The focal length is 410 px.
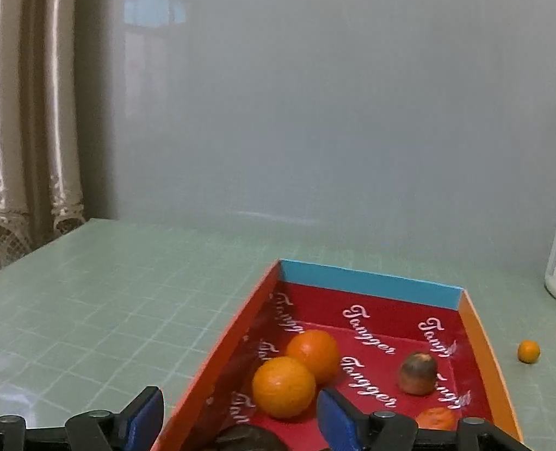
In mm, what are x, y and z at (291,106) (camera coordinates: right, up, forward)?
(22, 177, 586)

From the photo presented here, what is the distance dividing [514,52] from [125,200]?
68.4 cm

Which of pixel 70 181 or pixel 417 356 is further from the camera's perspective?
pixel 70 181

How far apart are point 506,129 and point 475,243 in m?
0.18

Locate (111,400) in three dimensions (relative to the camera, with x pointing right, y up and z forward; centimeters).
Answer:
(-11.2, -11.5, 23.8)

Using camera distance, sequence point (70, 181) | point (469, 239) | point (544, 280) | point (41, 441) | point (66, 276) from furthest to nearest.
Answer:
1. point (70, 181)
2. point (469, 239)
3. point (544, 280)
4. point (66, 276)
5. point (41, 441)

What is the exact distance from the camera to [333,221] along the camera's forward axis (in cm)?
60.9

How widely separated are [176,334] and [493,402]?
252mm

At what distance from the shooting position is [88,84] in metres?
0.66

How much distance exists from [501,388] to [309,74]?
491 mm

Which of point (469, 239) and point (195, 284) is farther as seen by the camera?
point (469, 239)

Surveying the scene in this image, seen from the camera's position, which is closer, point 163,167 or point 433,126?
point 433,126

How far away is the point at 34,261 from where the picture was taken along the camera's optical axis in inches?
18.18

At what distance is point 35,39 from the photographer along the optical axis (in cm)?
56.7

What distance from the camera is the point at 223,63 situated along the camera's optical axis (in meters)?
0.59

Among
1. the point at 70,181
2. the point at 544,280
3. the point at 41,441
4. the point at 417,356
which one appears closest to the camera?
the point at 41,441

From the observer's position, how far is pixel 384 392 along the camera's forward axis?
0.27m

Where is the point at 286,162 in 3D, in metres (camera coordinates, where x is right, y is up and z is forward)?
(0.013, 0.095, 0.607)

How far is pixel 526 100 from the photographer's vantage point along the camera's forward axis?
1.609 feet

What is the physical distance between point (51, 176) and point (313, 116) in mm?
447

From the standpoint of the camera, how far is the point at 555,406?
0.25 m

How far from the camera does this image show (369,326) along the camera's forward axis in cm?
34.7

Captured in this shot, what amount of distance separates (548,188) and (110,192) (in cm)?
73.0
